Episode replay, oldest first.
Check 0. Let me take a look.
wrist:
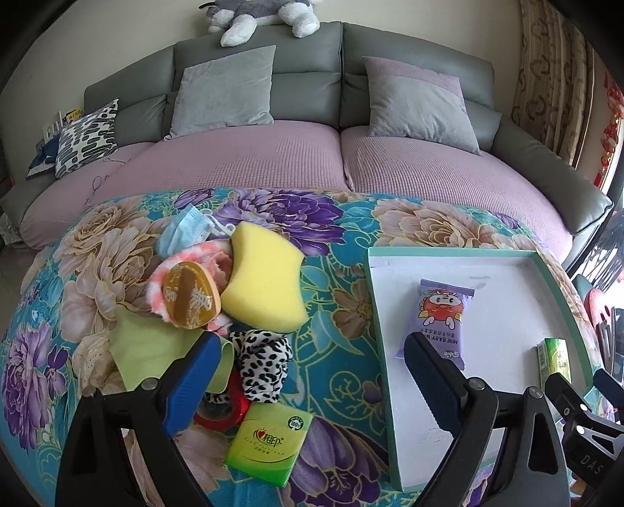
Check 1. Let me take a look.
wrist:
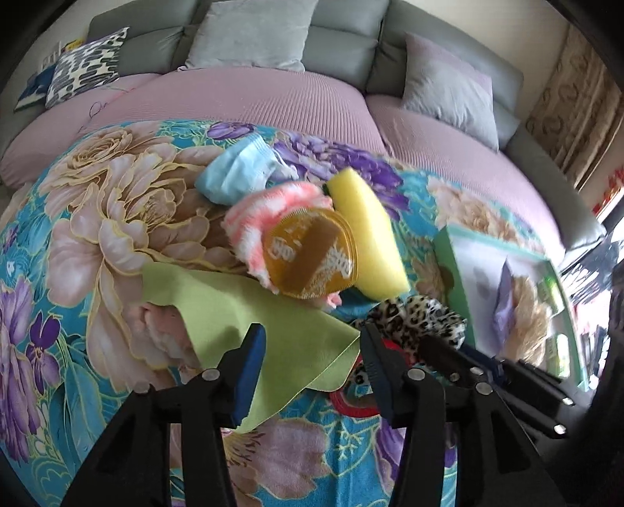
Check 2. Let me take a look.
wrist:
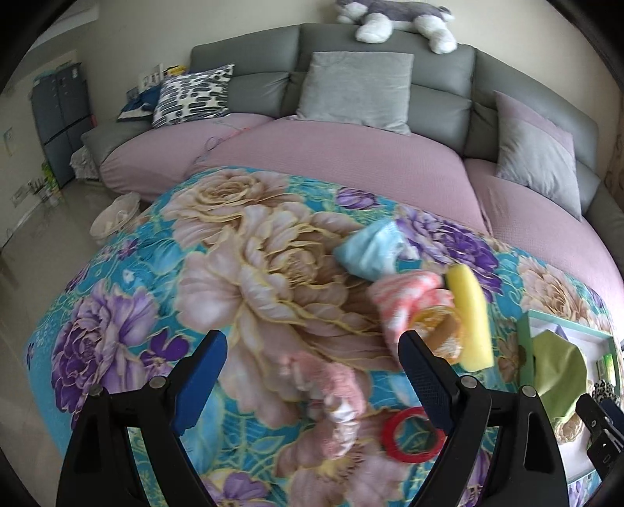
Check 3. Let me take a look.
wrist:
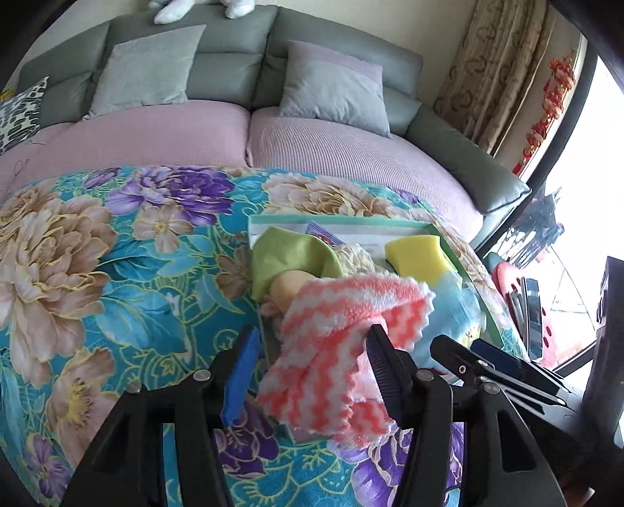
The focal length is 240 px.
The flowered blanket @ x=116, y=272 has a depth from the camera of nineteen centimetres.
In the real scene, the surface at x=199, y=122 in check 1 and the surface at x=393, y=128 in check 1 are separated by forty-three centimetres, point to point.
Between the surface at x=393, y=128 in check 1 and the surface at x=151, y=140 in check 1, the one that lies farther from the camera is the surface at x=393, y=128 in check 1.
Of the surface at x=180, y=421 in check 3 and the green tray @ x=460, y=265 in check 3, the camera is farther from the green tray @ x=460, y=265 in check 3.
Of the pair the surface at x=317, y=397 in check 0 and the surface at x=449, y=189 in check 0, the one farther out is the surface at x=449, y=189 in check 0.
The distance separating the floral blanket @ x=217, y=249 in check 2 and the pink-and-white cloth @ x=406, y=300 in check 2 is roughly twenty-three centimetres.
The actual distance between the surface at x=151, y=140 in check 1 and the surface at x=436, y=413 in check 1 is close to thirty-nine centimetres.
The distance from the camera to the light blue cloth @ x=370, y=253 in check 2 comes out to twenty-five centimetres.
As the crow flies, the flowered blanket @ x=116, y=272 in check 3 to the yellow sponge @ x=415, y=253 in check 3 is thirty-four centimetres.
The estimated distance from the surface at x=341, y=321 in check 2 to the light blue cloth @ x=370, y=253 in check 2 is eight centimetres.
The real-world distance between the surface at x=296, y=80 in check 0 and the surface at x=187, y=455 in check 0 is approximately one hundred four centimetres.
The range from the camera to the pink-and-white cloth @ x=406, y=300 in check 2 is sixteen centimetres.
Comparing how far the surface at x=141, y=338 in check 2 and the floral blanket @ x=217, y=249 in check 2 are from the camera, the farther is the floral blanket @ x=217, y=249 in check 2.
